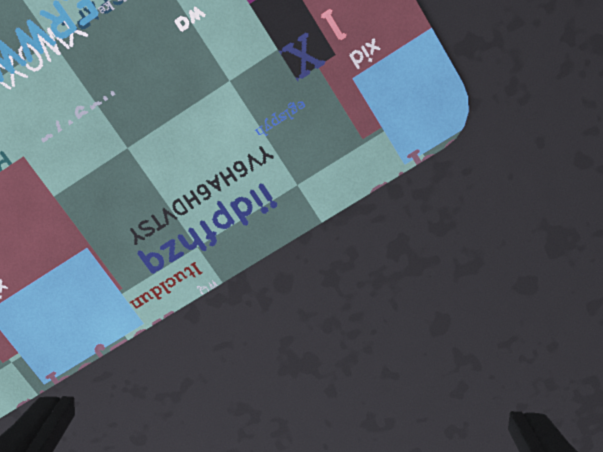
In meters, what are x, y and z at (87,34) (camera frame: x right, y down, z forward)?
(-0.073, -0.065, 0.249)

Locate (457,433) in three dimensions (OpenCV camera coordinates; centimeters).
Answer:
(6.2, 8.3, 29.3)

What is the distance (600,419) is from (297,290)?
0.431ft

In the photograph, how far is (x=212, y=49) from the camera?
25.0 centimetres

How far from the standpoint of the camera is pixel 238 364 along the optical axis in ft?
0.934

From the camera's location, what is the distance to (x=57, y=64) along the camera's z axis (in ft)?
0.825

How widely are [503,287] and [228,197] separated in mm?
108

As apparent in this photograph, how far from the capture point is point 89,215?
0.266 metres

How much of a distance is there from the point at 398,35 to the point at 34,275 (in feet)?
0.518

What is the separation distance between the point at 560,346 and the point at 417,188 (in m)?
0.085

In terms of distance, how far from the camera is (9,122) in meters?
0.257

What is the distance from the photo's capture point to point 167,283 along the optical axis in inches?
10.77

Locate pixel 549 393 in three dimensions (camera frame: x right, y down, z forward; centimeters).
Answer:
(9.7, 6.5, 28.8)

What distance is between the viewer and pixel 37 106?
25.5 cm

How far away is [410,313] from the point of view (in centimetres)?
27.9

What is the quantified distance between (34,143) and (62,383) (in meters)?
0.095

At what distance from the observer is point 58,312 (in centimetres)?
27.7
